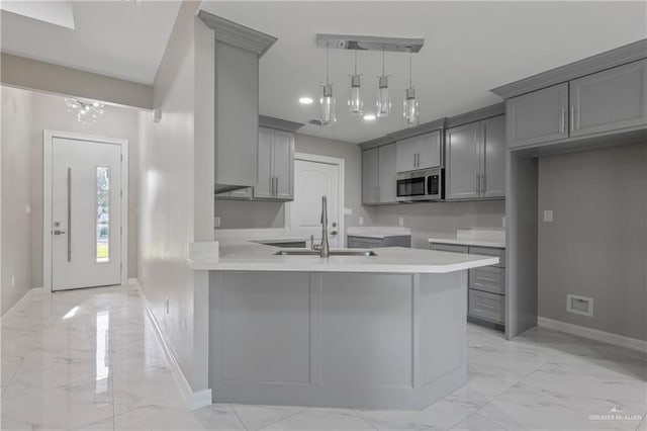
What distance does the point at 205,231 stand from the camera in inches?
79.8

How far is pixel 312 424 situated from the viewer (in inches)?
73.8

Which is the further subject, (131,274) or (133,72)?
(131,274)

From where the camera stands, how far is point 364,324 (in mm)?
2066

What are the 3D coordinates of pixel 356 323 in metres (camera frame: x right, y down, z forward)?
(0.20, 0.65, 2.07)

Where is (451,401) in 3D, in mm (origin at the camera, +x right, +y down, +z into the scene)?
(796, 1155, 2139)

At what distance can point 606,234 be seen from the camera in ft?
10.3

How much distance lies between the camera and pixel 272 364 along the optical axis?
6.83 ft

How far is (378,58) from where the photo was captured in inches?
102

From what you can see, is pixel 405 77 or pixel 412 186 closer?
pixel 405 77

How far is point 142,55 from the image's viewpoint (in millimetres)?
2820

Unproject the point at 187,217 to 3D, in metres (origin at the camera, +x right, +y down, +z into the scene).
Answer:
(-0.83, 0.01, 2.10)

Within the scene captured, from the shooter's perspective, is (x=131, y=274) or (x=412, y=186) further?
(x=131, y=274)

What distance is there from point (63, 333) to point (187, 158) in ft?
8.18

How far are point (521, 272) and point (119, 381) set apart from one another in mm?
3547

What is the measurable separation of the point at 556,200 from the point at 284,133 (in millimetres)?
3166

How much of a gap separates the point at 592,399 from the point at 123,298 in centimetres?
498

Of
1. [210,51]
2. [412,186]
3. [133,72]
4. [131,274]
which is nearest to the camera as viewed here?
[210,51]

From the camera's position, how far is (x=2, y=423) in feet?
6.07

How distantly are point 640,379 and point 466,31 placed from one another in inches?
106

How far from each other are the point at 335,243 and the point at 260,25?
361 cm

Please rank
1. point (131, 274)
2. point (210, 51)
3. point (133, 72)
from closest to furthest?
point (210, 51)
point (133, 72)
point (131, 274)

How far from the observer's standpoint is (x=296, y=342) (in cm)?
208
